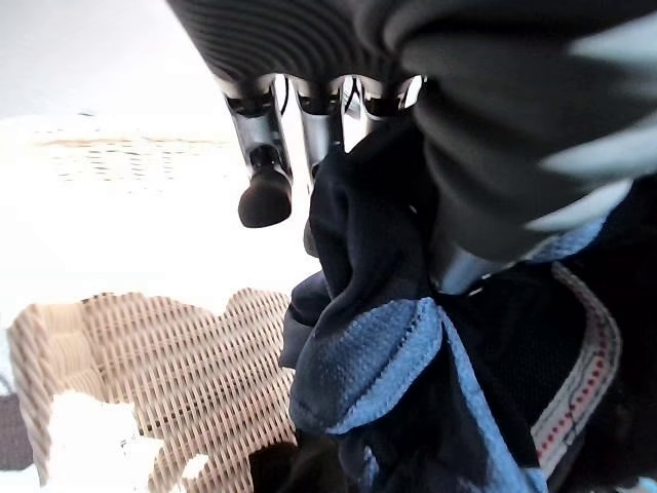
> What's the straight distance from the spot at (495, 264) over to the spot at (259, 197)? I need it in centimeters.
8.0 centimeters
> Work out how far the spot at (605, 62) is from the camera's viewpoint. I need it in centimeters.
4.1 centimeters
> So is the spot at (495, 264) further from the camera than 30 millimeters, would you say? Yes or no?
yes
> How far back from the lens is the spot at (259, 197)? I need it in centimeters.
11.6 centimeters
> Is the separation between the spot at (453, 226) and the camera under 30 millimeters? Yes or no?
no
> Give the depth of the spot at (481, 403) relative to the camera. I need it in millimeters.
77 millimeters
